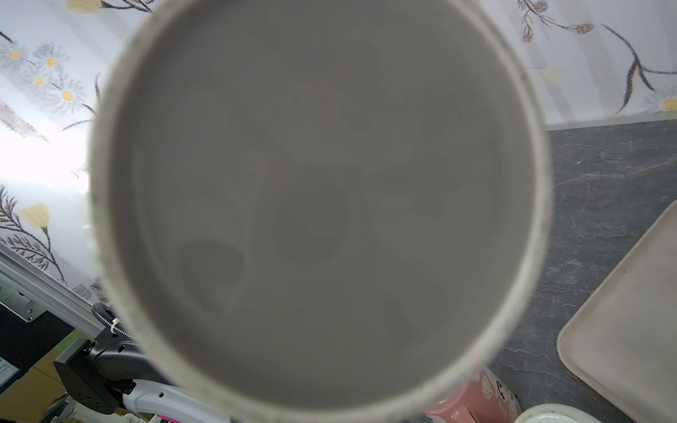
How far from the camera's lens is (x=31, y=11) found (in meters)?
0.515

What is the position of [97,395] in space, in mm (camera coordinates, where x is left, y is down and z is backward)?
(272, 193, -325)

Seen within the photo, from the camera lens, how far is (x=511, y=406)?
12.33 inches

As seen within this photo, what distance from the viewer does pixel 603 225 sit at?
0.396 m

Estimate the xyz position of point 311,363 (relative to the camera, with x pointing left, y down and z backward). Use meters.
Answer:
(0.007, 0.037, -0.074)

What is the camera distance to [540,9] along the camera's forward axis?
0.493 metres

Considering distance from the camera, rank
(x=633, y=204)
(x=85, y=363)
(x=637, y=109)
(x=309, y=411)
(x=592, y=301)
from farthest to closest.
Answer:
(x=637, y=109) > (x=633, y=204) > (x=592, y=301) > (x=85, y=363) > (x=309, y=411)

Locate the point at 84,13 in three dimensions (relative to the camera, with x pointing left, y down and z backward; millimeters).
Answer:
(500, -365, -530)

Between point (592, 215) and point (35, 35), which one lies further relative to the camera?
point (35, 35)

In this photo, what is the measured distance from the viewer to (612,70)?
0.478 meters

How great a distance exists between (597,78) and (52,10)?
1058mm

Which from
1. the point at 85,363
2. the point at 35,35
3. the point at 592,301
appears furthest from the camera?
the point at 35,35

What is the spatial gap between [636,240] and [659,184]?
95mm

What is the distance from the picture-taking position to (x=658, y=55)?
1.359 feet

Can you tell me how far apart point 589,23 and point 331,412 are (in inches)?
26.75

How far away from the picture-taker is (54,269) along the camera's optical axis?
1.969 feet

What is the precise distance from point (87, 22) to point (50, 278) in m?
0.501

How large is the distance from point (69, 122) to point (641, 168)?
1027 millimetres

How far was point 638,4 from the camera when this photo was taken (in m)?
0.389

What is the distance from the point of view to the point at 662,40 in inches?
15.70

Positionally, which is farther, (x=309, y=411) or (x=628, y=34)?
(x=628, y=34)

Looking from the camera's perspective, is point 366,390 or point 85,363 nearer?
point 366,390

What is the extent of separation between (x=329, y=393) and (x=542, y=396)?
0.385 m
